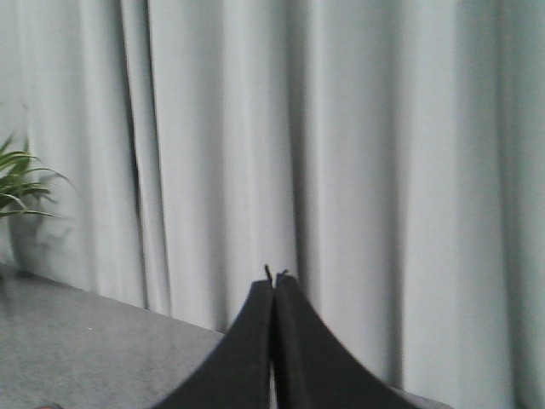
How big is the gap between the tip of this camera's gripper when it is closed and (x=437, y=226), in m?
0.42

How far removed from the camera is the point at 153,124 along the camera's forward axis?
0.73 m

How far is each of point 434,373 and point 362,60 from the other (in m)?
0.40

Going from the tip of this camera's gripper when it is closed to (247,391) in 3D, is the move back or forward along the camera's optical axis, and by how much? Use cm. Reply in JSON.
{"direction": "back", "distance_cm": 5.3}

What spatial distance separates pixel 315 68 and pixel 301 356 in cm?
50.9

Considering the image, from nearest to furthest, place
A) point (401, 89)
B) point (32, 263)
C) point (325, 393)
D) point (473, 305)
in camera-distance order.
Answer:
point (325, 393)
point (473, 305)
point (401, 89)
point (32, 263)

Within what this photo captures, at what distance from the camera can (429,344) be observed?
53.0cm

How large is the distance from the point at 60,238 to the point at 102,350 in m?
0.37

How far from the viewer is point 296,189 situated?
0.63 meters

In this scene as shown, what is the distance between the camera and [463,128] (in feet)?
1.50

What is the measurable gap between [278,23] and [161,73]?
0.734 feet

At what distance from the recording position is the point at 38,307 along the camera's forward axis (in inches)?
33.25

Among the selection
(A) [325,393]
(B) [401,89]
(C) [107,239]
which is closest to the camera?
(A) [325,393]

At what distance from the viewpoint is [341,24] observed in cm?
51.8

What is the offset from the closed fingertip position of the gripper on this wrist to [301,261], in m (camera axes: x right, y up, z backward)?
(0.040, -0.069, -0.523)

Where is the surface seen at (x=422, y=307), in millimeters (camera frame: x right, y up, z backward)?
(185, -140, -528)

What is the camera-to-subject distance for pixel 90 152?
86.6cm

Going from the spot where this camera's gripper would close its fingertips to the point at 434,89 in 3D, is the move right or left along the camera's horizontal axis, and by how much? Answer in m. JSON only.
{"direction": "right", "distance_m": 0.177}

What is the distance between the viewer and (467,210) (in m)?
0.47

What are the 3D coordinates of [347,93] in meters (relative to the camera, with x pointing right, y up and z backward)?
(0.092, 0.130, -0.531)

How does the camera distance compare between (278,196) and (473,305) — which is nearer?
(473,305)

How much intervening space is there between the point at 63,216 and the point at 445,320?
2.595 ft

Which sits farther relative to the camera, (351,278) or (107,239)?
(107,239)

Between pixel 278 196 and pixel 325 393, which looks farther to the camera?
pixel 278 196

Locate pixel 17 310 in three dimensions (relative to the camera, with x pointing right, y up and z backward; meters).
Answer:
(-0.512, -0.228, -0.835)

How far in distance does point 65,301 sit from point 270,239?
51.5 cm

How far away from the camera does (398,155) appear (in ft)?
1.77
